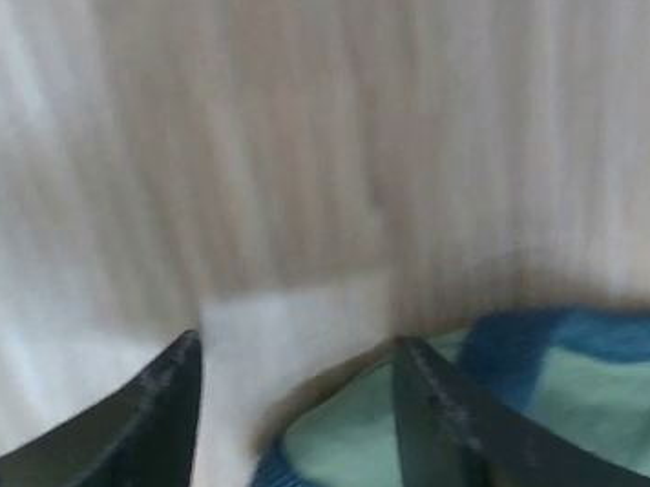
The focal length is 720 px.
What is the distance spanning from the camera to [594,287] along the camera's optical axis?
6.37 inches

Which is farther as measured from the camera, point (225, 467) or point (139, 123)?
point (225, 467)

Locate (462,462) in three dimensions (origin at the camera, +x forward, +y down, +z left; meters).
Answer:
(0.086, 0.027, -0.017)

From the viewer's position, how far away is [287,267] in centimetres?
14.7

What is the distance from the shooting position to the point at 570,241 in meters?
0.155

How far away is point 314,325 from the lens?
0.506 ft

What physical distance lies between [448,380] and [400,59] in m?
0.058

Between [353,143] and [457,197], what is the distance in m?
0.025

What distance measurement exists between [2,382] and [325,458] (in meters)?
0.073

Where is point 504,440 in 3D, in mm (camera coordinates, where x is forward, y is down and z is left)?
(89, 25, -23)

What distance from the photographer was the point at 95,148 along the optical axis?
0.130 meters

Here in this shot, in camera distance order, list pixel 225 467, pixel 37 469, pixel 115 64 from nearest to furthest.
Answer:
pixel 37 469 → pixel 115 64 → pixel 225 467

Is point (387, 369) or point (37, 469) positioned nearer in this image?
point (37, 469)

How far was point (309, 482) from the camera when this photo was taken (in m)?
0.167

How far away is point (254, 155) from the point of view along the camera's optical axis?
135 mm

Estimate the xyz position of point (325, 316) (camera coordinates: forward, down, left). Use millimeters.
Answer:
(154, 16, 0)

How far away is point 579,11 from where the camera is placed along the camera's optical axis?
0.133 meters

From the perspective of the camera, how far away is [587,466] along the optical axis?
0.264ft

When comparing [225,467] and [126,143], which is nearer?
[126,143]

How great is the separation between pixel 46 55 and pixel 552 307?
0.382 feet

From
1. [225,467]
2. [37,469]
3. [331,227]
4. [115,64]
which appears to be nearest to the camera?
[37,469]

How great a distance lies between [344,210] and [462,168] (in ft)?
0.082
